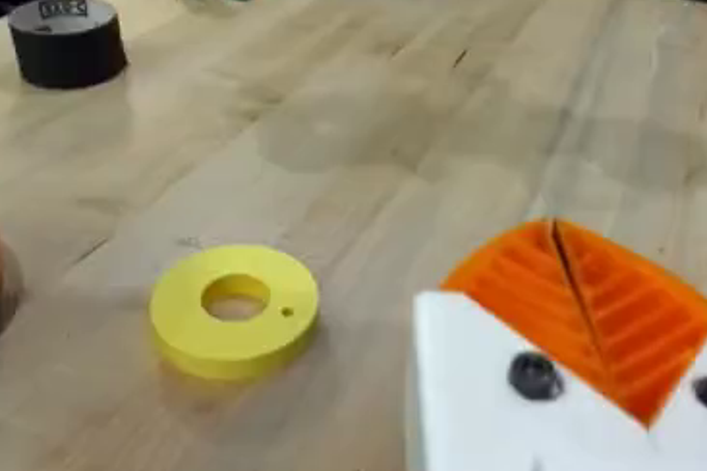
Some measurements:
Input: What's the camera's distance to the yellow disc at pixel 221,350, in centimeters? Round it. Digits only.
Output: 35
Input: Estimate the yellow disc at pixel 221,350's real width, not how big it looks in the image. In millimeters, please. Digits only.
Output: 84
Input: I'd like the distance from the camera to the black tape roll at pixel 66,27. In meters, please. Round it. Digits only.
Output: 0.57
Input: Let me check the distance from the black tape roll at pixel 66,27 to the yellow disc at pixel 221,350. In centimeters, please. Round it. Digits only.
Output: 36
